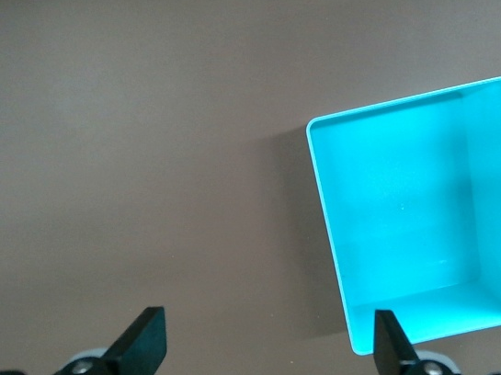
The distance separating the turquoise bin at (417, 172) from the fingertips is 414 mm.
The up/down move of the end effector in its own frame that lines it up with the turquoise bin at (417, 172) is 41 mm up.
